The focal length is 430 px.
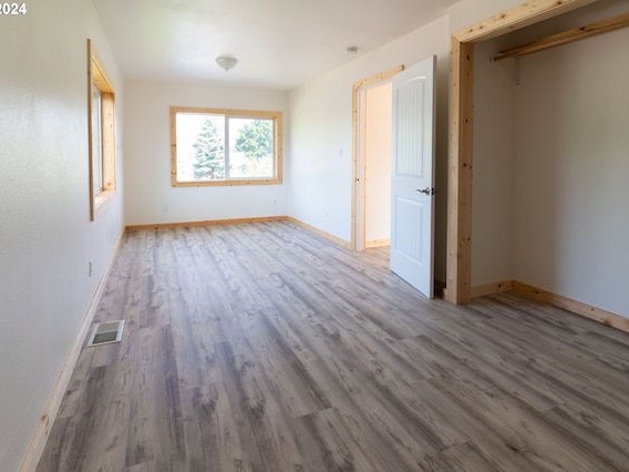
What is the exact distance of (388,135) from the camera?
624 centimetres

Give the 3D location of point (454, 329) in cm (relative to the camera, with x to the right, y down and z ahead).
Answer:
(105, 70, 316)

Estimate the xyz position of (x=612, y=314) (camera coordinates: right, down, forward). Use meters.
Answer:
(2.27, 0.59, 3.17)

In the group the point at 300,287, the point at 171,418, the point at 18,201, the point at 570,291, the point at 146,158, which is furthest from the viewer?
the point at 146,158

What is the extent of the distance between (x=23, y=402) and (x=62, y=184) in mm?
1314

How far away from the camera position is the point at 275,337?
3.07 m

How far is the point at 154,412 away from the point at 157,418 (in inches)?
2.3

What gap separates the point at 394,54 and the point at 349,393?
4.01 m

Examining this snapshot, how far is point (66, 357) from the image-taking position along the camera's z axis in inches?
98.6

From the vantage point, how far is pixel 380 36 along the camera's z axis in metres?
4.69

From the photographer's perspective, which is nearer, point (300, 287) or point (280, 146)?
point (300, 287)

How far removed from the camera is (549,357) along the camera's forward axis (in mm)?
2679

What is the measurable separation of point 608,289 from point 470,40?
226cm

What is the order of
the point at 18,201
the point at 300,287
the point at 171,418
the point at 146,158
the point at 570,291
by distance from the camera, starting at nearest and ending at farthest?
the point at 18,201, the point at 171,418, the point at 570,291, the point at 300,287, the point at 146,158

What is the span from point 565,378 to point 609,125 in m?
1.98

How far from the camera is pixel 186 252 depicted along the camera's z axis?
592 centimetres

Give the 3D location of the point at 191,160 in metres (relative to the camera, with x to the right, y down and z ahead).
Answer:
(-2.31, -1.43, 8.12)

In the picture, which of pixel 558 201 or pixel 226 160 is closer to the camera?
pixel 558 201

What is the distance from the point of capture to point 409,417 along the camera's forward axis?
6.81ft

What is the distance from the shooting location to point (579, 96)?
132 inches

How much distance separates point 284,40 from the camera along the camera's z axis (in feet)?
15.9

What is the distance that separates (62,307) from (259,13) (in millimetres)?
3048

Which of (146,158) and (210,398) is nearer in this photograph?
(210,398)
